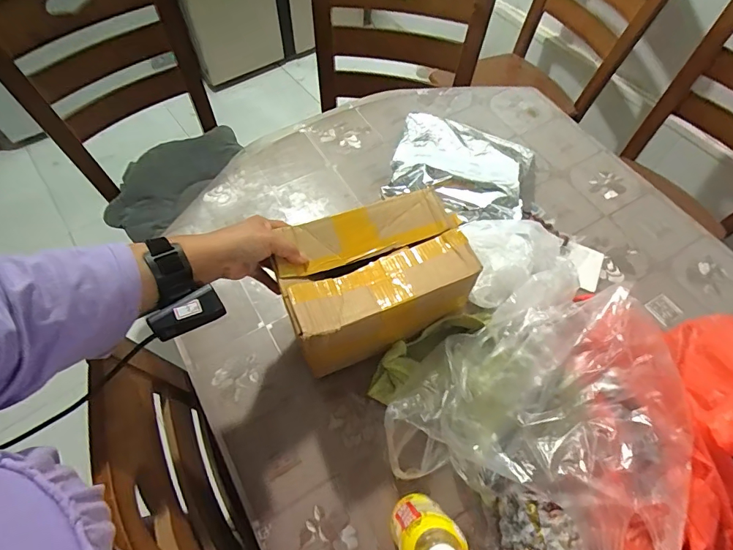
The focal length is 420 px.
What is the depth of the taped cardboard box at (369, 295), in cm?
56.2
